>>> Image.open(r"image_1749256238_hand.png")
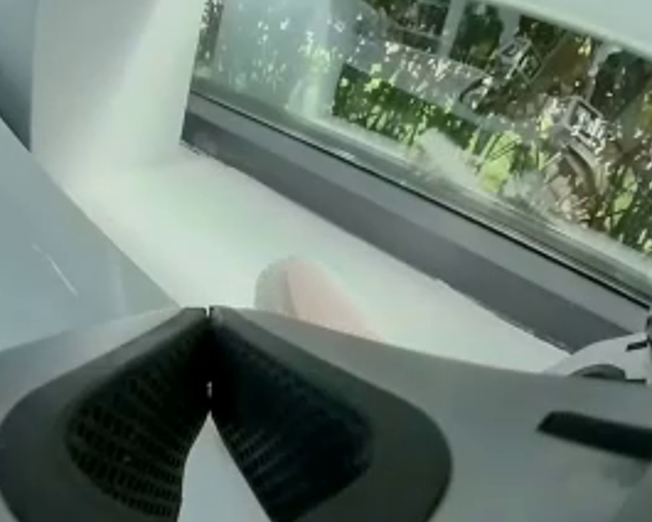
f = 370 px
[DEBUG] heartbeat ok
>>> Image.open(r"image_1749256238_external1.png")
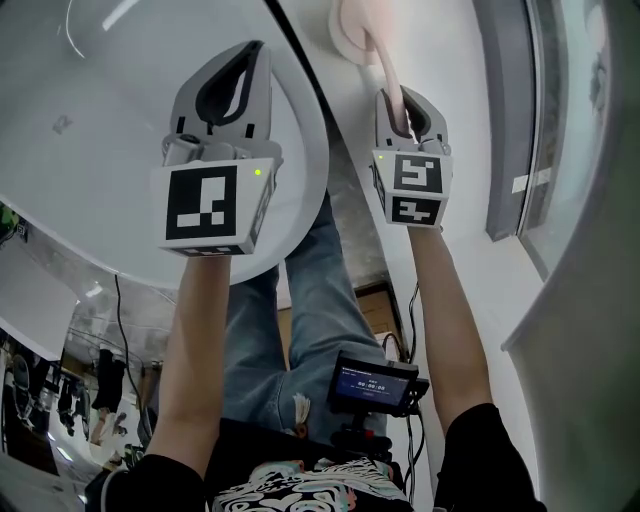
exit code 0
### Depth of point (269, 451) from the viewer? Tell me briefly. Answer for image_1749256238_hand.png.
Somewhere near 4 inches.

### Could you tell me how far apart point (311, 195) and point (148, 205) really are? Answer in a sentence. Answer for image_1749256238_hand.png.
That's roughly 7 inches.

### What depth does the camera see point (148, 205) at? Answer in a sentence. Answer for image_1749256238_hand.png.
Its depth is about 13 inches.

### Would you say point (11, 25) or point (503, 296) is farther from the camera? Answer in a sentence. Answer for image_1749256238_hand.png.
Point (503, 296) is further.

